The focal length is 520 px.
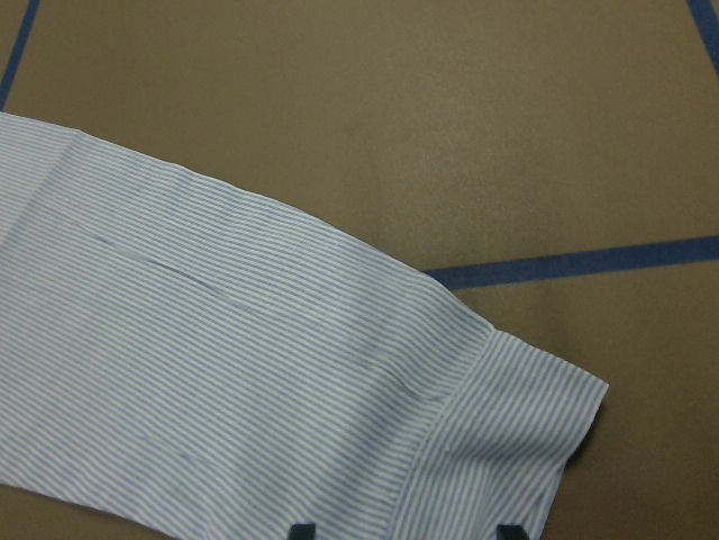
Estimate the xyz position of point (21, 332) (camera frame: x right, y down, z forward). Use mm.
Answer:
(-163, 31, 249)

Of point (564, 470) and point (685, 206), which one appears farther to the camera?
point (685, 206)

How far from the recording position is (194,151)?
10.73 inches

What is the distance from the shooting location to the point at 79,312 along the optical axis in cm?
24.8

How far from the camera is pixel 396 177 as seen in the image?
0.239m

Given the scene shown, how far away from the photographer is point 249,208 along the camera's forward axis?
0.822 feet

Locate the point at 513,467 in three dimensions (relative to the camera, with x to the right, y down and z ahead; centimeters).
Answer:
(5.3, 6.9, 18.0)

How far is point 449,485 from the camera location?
18.3cm

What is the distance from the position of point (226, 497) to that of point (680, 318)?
0.593ft

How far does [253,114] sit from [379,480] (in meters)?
0.191

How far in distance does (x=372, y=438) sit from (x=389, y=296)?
0.056 metres

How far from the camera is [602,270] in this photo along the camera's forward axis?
7.92 inches

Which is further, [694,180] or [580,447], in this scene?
[694,180]

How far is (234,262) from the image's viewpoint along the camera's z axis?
239 millimetres

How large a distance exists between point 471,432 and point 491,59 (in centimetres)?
17.6

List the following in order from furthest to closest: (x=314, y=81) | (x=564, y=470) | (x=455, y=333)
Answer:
(x=314, y=81) > (x=455, y=333) > (x=564, y=470)

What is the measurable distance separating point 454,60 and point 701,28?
0.365ft

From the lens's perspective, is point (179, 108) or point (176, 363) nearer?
point (176, 363)

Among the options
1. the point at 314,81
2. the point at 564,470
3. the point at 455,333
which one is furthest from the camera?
the point at 314,81

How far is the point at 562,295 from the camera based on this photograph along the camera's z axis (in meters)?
0.201

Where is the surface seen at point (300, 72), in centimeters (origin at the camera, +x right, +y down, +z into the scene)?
(-3.2, -10.5, 27.9)

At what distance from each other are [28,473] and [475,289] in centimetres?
20.3

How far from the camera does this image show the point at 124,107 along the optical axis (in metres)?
0.299
